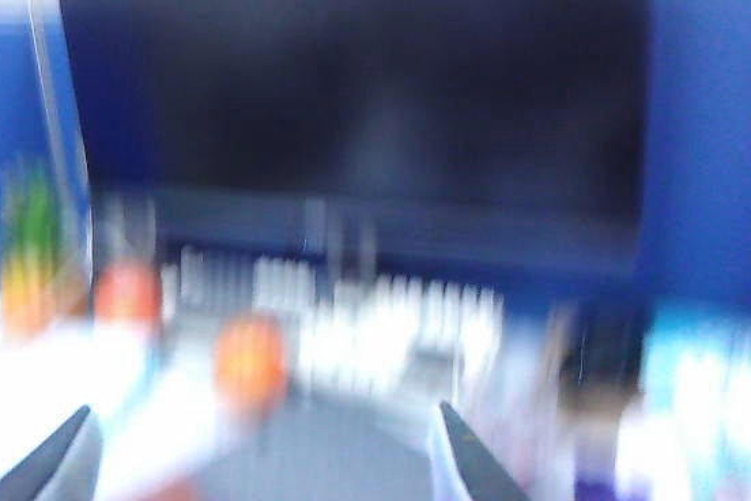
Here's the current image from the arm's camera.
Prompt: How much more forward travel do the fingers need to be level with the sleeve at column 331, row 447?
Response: Around 25.0 centimetres to go.

